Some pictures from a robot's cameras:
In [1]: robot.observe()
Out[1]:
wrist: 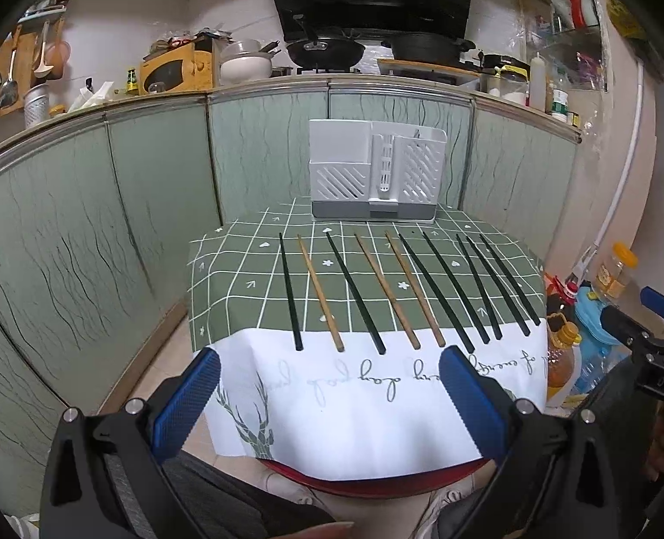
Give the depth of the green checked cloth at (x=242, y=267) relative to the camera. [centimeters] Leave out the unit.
35.4
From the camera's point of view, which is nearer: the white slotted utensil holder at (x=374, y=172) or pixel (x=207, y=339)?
pixel (x=207, y=339)
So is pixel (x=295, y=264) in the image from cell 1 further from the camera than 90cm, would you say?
no
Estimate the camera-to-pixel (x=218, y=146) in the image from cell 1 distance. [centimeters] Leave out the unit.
84.8
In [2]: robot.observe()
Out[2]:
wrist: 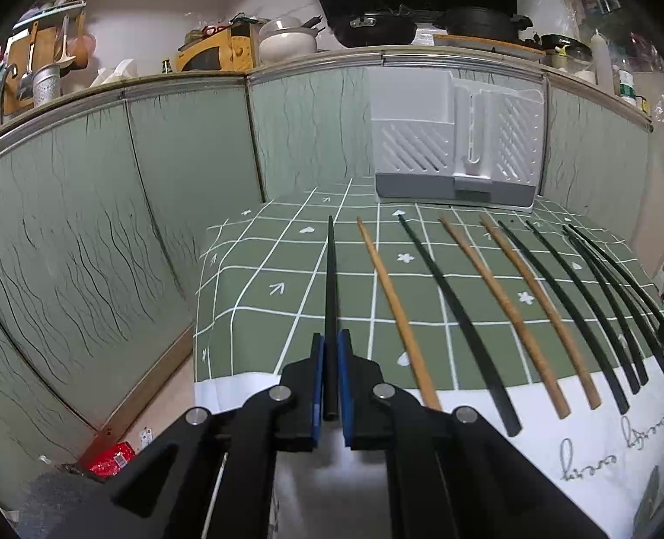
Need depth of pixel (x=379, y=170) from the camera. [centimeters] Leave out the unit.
31.5
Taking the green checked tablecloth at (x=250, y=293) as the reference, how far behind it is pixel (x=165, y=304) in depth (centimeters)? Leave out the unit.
40.1
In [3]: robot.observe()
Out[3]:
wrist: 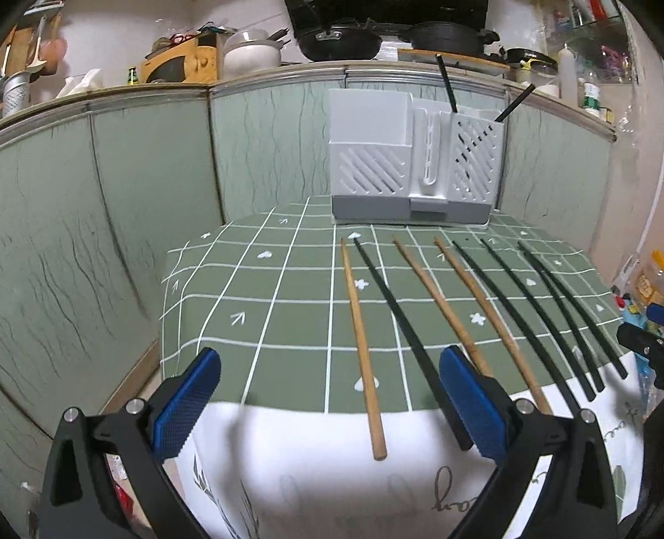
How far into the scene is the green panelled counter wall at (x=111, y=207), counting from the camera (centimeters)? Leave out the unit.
44.4
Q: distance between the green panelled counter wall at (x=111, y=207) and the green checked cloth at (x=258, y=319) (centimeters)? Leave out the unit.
54.5
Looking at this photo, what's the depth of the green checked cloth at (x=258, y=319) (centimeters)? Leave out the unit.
19.8
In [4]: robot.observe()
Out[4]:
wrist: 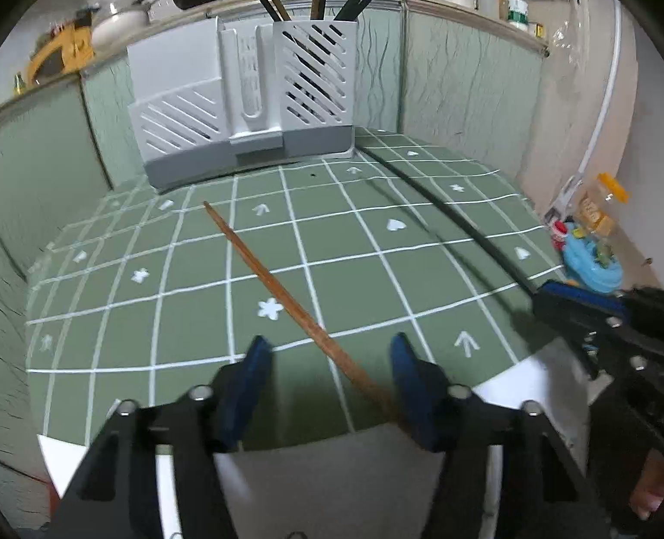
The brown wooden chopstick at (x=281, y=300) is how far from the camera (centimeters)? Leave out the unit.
14.4
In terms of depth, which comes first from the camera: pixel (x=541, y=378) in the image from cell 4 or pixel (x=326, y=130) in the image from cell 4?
pixel (x=541, y=378) in the image from cell 4
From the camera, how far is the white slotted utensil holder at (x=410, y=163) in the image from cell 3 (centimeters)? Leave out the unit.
31.2
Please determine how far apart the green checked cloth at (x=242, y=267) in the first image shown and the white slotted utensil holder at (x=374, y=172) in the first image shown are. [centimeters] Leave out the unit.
27.3
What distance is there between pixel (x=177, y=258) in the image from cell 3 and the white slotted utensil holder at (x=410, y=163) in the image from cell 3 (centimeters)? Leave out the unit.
31.8
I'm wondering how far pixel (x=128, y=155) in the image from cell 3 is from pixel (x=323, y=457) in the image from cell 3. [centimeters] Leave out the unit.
70.4
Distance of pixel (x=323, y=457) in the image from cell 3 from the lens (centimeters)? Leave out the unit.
10.9
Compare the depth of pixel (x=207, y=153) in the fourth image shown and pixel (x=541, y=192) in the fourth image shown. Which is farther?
pixel (x=541, y=192) in the fourth image shown
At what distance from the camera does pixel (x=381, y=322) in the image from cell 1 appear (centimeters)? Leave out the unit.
28.0
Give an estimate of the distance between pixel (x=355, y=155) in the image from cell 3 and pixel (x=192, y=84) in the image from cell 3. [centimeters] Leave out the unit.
68.7
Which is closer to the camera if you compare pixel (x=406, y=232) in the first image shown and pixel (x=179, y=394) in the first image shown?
pixel (x=179, y=394) in the first image shown
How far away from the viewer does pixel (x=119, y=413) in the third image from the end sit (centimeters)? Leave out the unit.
43.1
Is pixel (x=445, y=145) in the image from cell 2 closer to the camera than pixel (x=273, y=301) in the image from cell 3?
no
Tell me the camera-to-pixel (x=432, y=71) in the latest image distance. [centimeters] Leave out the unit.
47.1
